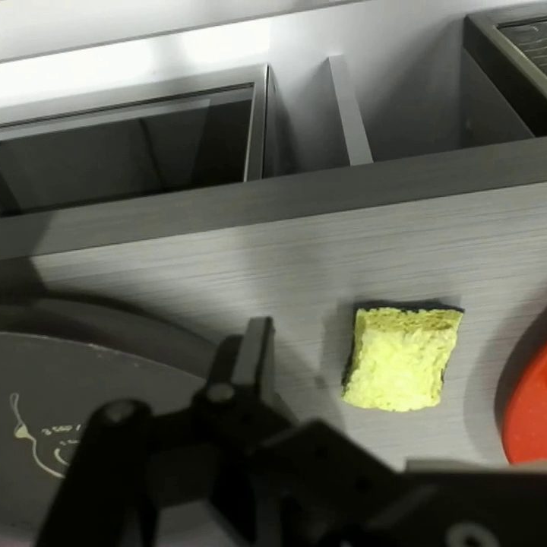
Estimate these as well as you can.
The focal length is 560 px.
Is the yellow sponge too wide for the jaws at an opening of 3.1 cm? Return a boolean.
true
Keeping the camera still, which direction would the yellow sponge have to move to be centred left-to-right in the image? Answer left or right.
left
